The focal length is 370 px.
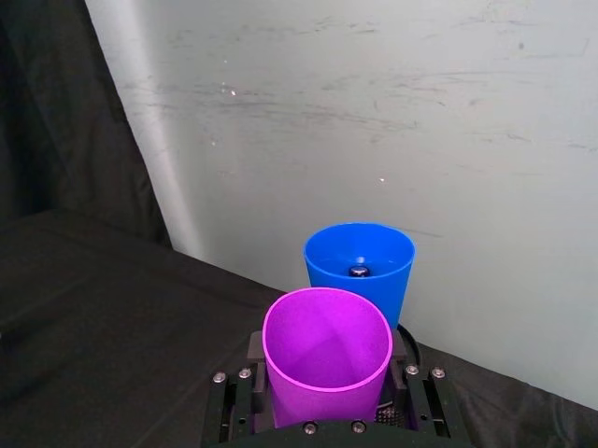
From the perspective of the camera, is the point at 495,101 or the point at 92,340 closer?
the point at 92,340

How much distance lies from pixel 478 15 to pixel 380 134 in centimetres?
21.3

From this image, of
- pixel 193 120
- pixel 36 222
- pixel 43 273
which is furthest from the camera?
pixel 193 120

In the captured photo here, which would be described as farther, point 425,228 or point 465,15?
point 425,228

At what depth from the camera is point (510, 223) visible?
0.568 metres

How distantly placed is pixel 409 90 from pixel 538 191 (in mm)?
240

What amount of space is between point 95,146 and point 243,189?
344mm

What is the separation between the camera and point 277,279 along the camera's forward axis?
38.02 inches

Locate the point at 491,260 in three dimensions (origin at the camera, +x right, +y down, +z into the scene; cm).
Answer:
(32.4, 6.1, 61.4)

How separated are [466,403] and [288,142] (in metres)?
0.556

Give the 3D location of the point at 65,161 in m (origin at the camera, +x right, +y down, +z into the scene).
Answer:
(-0.510, -0.140, 0.802)

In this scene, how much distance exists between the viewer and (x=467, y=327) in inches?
27.69

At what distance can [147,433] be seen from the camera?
12.28 inches

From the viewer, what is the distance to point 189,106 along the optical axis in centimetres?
84.5

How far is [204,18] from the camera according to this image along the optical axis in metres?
0.712

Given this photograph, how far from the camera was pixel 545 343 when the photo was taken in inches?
24.82

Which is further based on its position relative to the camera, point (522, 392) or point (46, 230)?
point (46, 230)

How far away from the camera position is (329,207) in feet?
2.469

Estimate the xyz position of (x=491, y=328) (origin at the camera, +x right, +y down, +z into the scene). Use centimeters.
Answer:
(35.6, 19.2, 67.5)

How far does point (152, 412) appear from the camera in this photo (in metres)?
0.330

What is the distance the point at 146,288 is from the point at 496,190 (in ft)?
1.737

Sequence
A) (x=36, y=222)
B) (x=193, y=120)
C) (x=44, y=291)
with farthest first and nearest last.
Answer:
(x=193, y=120)
(x=36, y=222)
(x=44, y=291)

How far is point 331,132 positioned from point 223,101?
26.1 centimetres
